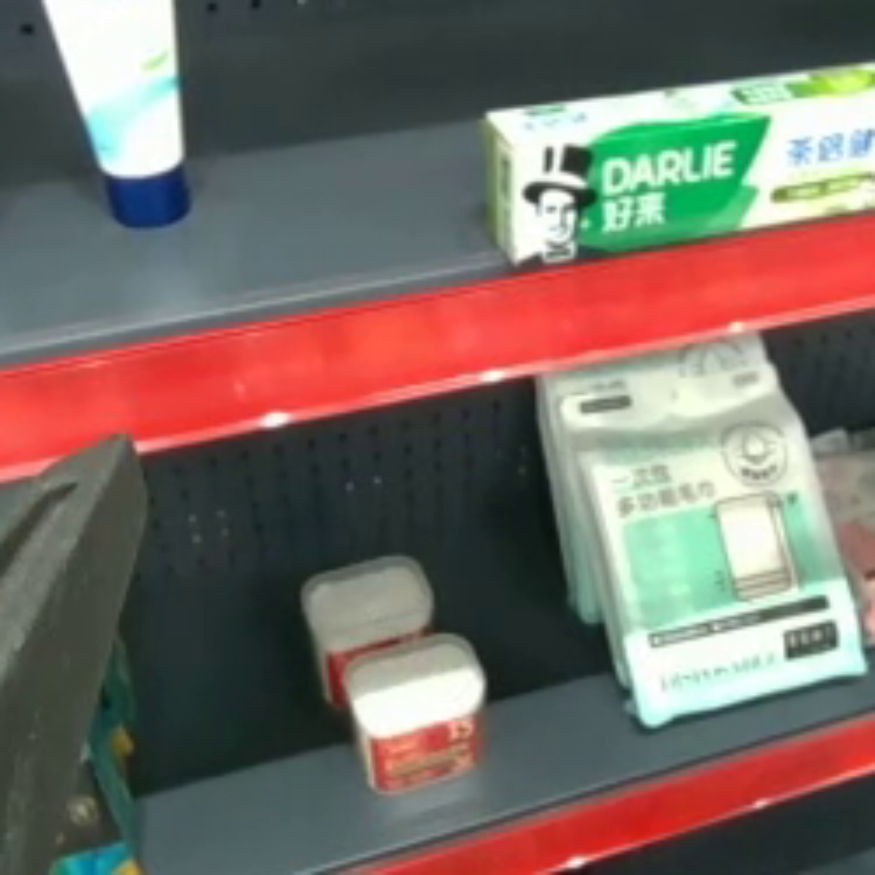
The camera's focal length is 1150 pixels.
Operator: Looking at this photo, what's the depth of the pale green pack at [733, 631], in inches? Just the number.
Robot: 32.1
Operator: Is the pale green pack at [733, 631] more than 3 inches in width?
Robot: yes
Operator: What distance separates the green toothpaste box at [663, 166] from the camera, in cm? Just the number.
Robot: 45.7
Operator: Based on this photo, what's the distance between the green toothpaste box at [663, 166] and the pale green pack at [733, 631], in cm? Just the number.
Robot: 43.2
